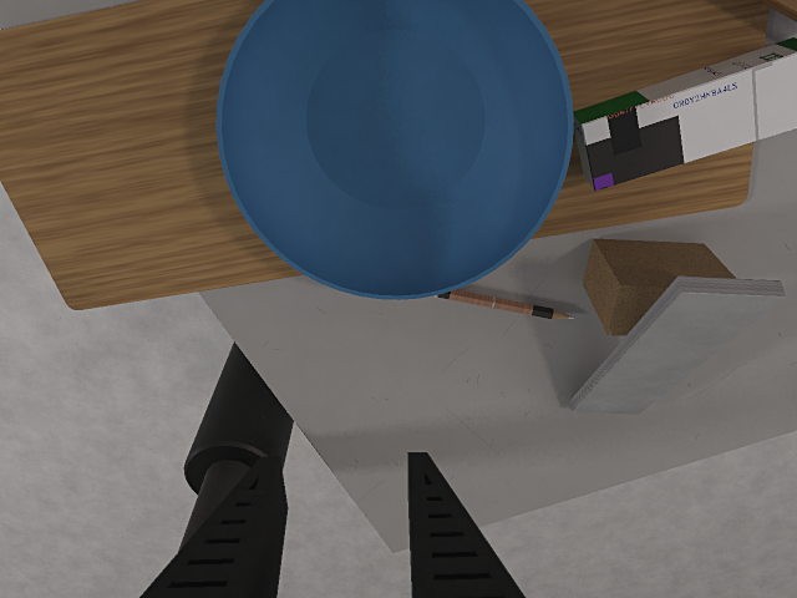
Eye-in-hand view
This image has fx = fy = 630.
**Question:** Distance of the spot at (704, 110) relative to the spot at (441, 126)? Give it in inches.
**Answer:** 7

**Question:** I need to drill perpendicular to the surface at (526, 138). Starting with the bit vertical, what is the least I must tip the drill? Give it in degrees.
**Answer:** 38

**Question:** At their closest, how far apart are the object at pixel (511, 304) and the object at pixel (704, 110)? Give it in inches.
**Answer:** 4

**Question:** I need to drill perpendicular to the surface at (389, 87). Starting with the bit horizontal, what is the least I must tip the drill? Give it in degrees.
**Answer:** 90

